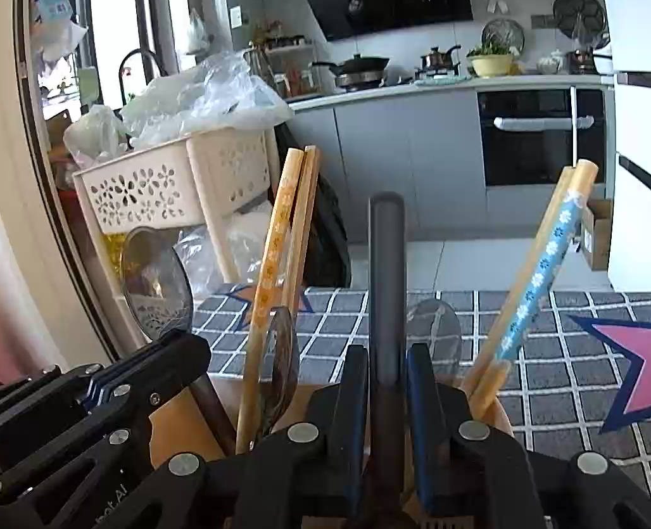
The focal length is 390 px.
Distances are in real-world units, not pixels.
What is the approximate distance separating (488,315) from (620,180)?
106.0 cm

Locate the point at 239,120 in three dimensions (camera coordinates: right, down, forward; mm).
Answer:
(-149, -236, 608)

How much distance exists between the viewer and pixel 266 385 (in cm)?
16.0

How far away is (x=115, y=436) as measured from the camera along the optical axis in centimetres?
9.4

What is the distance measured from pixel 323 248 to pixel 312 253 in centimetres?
2.6

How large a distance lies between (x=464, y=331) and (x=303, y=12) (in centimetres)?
233.4

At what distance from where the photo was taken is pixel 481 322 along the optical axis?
0.375m

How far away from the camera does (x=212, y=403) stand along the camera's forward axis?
17.7 cm

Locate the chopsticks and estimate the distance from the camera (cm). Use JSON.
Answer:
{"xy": [540, 270], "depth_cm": 11.9}

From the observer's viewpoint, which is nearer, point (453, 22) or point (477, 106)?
point (477, 106)

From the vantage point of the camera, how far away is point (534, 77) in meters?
1.364

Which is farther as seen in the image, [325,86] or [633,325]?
[325,86]

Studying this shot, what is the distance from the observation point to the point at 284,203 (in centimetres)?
16.7

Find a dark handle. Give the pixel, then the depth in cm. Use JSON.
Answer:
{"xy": [386, 270], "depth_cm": 11.9}

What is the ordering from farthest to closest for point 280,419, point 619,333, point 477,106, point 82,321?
point 477,106, point 82,321, point 619,333, point 280,419

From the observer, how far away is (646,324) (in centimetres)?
28.8

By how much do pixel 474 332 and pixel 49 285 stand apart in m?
0.890

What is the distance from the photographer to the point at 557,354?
0.301m

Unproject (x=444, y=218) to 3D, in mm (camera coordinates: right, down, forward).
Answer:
(577, -224, 1835)
